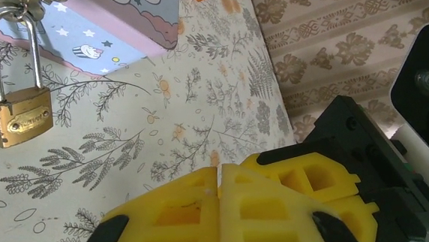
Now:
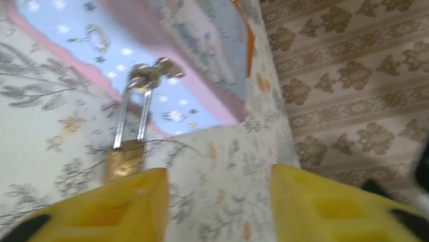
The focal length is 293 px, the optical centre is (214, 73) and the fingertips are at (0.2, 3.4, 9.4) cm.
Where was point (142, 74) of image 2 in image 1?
[10, 3]
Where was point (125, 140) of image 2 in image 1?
[18, 90]
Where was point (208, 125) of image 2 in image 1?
[134, 57]
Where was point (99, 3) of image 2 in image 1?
out of view
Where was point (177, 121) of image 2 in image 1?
[95, 57]
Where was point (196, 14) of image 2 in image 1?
out of view
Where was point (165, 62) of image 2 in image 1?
out of view
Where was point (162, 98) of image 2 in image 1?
[60, 31]
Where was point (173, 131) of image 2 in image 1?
[99, 70]
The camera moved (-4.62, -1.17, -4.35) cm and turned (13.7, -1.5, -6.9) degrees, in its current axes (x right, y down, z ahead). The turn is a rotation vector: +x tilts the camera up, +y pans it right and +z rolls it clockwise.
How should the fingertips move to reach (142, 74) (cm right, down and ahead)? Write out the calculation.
Same point in image 1: (10, 3)
Lens distortion: small
Corrected for the turn = (10, 3) rotated by (-13.7, 1.5, 6.9) degrees = (33, 53)
Parallax in x = 33 - 142 = -109 px
Pixels from centre = 33 - 214 = -181 px
Depth = (focal length × move right - pixels from centre × move ahead) / parallax = (293 × (-4.62) - (-181) × (-4.35)) / (-109) = (-1353.66 - 787.35) / (-109) = -2141.01 / (-109) = 19.6 cm
Right of the camera = (x - centre x) × depth / focal length = (142 - 214) × 19.6 / 293 = -4.8 cm
Down from the camera = (y - centre y) × depth / focal length = (74 - 73) × 19.6 / 293 = 0.1 cm
From the fingertips = (right, down, depth) - fingertips = (-4.8, 0.1, 19.6) - (0.2, 3.4, 9.4) = (-5.0, -3.3, 10.2) cm
Between the fingers? no
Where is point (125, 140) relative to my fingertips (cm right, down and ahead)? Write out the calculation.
Same point in image 1: (18, 90)
Lens distortion: small
Corrected for the turn = (18, 90) rotated by (-13.7, 1.5, 6.9) degrees = (18, 137)
Parallax in x = 18 - 125 = -107 px
Pixels from centre = 18 - 214 = -196 px
Depth = (focal length × move right - pixels from centre × move ahead) / parallax = (293 × (-4.62) - (-196) × (-4.35)) / (-107) = (-1353.66 - 852.6) / (-107) = -2206.26 / (-107) = 20.6 cm
Right of the camera = (x - centre x) × depth / focal length = (125 - 214) × 20.6 / 293 = -6.3 cm
Down from the camera = (y - centre y) × depth / focal length = (140 - 73) × 20.6 / 293 = 4.7 cm
From the fingertips = (right, down, depth) - fingertips = (-6.3, 4.7, 20.6) - (0.2, 3.4, 9.4) = (-6.5, 1.3, 11.2) cm
Between the fingers? no
